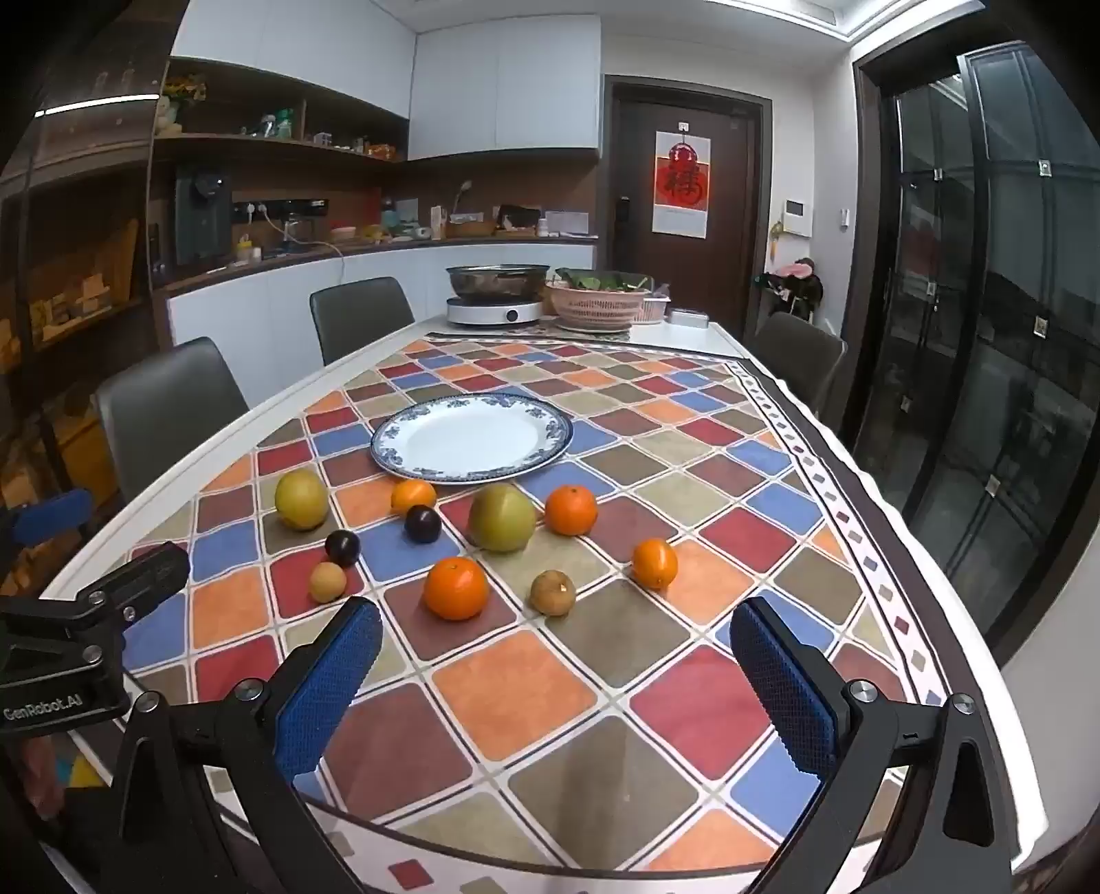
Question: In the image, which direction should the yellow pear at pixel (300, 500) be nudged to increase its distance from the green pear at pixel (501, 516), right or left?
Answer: Left.

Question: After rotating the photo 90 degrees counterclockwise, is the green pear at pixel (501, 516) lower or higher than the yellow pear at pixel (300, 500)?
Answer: Higher.

